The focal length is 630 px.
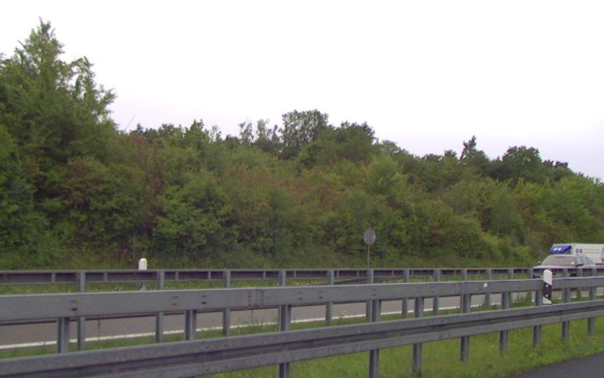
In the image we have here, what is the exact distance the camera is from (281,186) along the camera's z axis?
37.6 m

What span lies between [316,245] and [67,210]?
14.1 metres

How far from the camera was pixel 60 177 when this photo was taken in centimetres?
2351

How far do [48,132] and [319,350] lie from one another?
21.5 m

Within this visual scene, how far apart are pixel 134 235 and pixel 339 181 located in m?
17.9

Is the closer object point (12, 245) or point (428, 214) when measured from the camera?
point (12, 245)

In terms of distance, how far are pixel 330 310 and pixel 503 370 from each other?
13.2 feet

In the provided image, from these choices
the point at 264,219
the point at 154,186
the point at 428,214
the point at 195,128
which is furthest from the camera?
the point at 428,214

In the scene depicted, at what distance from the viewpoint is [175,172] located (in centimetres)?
2763

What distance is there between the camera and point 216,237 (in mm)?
28119

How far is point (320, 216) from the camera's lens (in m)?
34.7

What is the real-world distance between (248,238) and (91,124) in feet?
30.4

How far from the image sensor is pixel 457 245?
147 ft

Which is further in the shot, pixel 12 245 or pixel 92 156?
pixel 92 156

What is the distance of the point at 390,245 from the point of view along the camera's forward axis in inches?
1516

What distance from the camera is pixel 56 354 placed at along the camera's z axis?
7.63m

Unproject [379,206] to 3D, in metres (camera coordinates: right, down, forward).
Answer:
(4.43, 1.05, 38.11)

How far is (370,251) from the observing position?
37011 millimetres

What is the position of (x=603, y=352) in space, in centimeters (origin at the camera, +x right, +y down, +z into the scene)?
(484, 257, 1085)

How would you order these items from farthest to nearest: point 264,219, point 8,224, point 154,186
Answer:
point 264,219 > point 154,186 > point 8,224

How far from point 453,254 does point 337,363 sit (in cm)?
3600

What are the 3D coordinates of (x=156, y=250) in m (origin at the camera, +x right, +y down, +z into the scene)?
(-6.07, 2.44, 25.82)

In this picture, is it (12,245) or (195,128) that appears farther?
(195,128)
